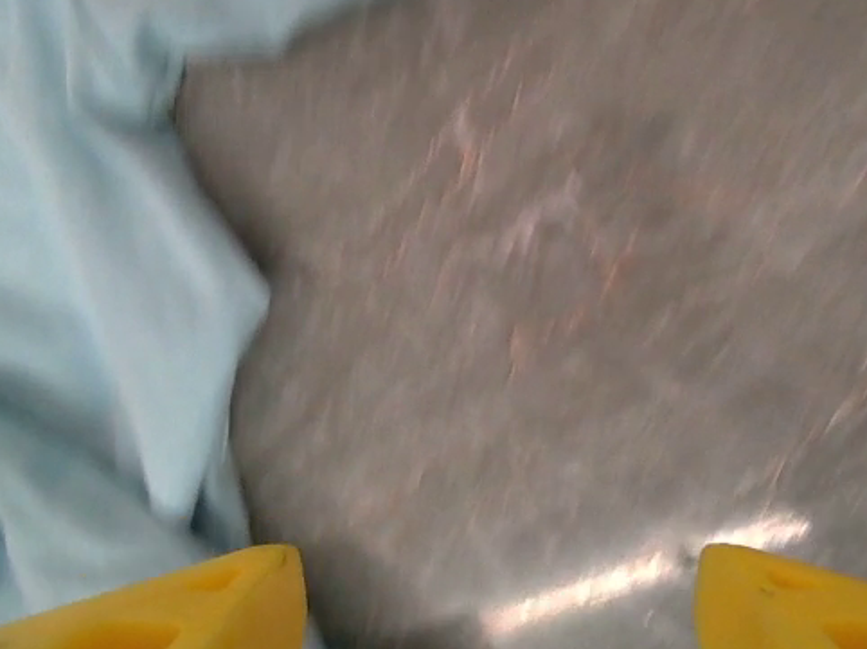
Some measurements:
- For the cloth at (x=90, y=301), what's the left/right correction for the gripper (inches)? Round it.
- It's 5 in left.
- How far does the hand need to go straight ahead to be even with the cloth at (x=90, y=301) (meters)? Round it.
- I'd say 0.11 m.
